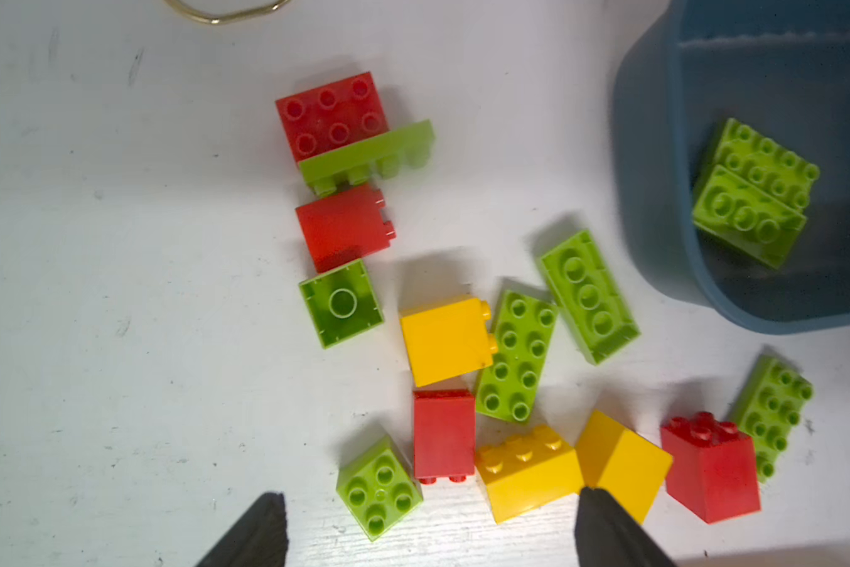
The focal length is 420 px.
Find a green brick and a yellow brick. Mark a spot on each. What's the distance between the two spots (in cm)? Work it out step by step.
Green brick: pixel (583, 286), depth: about 22.8 cm
Yellow brick: pixel (625, 464), depth: about 21.2 cm
Difference across the image: about 8.4 cm
Depth difference = 22.8 - 21.2 = 1.6 cm
Distance = sqrt(difference across the image^2 + depth difference^2) = sqrt(8.4^2 + 1.6^2) = 8.6 cm
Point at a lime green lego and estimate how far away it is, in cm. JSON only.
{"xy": [525, 323], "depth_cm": 22.8}
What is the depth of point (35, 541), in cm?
20.5
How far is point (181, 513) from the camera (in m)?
0.214
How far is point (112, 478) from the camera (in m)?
0.209
